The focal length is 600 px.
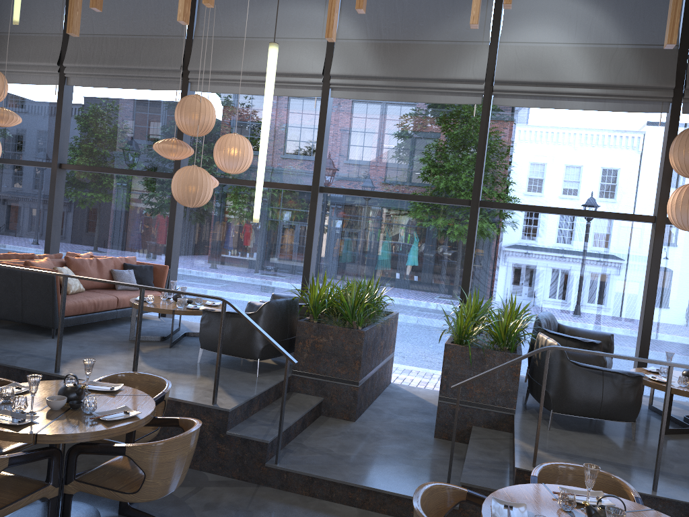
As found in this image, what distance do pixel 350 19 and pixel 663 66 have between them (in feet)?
12.3

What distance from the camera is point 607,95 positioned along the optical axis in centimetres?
686

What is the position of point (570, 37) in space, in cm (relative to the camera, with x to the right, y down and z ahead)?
(264, -258, 697)

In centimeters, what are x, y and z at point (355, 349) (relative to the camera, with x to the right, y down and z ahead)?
(11, 89, 581)

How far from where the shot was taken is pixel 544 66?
703 cm

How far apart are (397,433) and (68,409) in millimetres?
3041

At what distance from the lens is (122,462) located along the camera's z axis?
3719mm

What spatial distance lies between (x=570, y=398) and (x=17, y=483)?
4.04 metres

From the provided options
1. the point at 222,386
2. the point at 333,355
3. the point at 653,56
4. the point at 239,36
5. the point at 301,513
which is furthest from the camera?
the point at 239,36

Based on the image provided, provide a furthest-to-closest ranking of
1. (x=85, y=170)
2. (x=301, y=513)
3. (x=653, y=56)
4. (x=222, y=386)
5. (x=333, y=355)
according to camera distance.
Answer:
(x=85, y=170), (x=653, y=56), (x=333, y=355), (x=222, y=386), (x=301, y=513)

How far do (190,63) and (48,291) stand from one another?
375cm

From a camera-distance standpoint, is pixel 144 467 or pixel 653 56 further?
pixel 653 56

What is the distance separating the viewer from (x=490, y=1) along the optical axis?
23.7 ft

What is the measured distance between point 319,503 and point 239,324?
1986 mm

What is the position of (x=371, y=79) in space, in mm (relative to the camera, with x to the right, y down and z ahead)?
(338, -2275, 7598)

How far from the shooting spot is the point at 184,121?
22.3ft

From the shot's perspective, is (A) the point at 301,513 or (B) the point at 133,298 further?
(B) the point at 133,298

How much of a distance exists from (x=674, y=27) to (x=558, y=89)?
2.83 meters

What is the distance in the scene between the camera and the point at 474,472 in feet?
14.4

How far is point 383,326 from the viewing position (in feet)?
21.8

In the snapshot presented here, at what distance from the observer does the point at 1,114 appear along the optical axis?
7.81 meters

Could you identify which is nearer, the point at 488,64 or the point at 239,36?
the point at 488,64

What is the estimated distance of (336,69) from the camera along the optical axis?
7.68 metres
